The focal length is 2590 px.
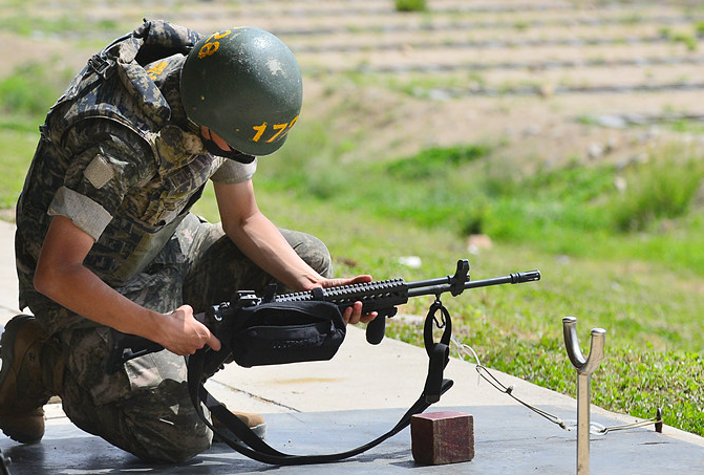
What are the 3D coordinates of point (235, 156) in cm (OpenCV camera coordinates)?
(-34, -24, 765)

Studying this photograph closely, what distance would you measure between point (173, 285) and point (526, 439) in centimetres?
127

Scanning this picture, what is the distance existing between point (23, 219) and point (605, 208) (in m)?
17.9

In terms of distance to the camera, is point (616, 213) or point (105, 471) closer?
point (105, 471)

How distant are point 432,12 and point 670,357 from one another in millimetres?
40510

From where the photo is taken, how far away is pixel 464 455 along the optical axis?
798 cm

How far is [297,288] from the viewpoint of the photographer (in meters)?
8.34

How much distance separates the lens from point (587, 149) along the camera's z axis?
2798cm

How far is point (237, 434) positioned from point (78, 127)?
1.18 m

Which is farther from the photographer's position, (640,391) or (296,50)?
(296,50)

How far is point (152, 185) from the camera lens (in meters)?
7.60

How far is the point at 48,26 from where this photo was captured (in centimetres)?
4502

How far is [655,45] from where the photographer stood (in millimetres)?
43532

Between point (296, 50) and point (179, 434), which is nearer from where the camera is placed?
point (179, 434)

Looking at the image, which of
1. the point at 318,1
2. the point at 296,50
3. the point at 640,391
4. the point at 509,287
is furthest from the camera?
the point at 318,1

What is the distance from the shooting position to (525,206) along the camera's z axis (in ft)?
84.1

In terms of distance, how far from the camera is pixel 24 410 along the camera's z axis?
804 centimetres

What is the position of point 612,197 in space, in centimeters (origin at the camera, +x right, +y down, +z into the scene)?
(258, -40, 2569)

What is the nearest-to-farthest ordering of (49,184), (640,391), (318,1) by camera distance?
(49,184)
(640,391)
(318,1)

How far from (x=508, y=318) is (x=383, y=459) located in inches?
191

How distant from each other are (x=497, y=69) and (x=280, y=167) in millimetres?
9792

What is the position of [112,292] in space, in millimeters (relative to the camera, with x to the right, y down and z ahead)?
(-656, 149, 7111)

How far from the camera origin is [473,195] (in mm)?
27037
